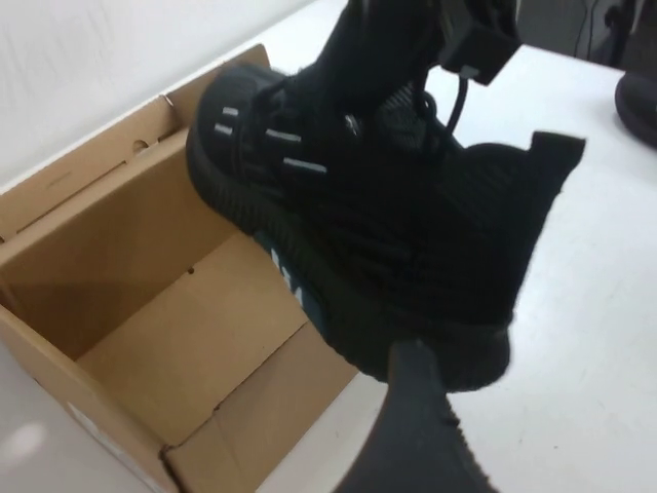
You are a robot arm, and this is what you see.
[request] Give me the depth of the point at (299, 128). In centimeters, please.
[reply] 28.7 centimeters
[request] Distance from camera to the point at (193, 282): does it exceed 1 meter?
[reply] No
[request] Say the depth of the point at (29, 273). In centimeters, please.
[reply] 47.4 centimeters
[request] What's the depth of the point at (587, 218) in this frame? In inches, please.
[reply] 24.1 inches
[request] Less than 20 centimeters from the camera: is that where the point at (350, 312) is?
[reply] No
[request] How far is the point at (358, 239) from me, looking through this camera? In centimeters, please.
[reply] 26.5 centimeters
